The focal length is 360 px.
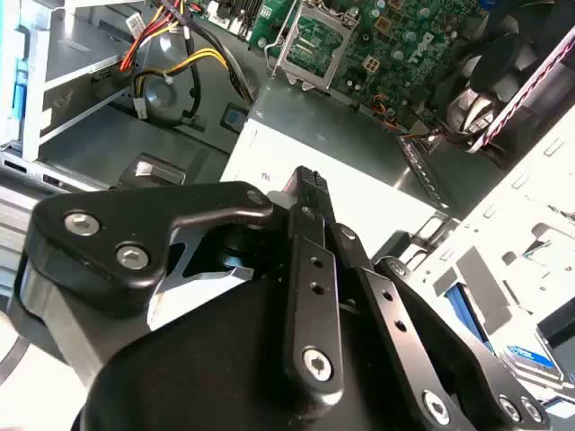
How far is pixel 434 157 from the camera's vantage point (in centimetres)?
29.3

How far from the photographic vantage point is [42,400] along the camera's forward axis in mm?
409

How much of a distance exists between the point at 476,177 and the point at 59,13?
338 millimetres

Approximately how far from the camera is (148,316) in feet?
0.251

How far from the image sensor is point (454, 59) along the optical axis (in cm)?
26.9

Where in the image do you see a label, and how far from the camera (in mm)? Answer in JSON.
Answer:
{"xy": [531, 356], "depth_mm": 355}

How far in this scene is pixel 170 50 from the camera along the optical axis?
0.314 meters

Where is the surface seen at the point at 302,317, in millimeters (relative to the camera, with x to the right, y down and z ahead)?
(3, 21, 72)

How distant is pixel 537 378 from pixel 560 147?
10.39 inches

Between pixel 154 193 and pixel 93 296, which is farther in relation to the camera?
pixel 154 193

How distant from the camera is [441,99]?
0.257 meters

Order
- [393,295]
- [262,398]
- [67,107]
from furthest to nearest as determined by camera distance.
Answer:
1. [67,107]
2. [393,295]
3. [262,398]

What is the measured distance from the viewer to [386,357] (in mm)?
74

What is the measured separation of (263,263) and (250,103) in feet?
0.737

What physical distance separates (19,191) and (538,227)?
1.604 ft

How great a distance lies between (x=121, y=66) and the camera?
0.889 feet

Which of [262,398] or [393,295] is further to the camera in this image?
[393,295]

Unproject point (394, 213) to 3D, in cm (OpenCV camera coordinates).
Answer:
(6.8, 0.0, 22.3)
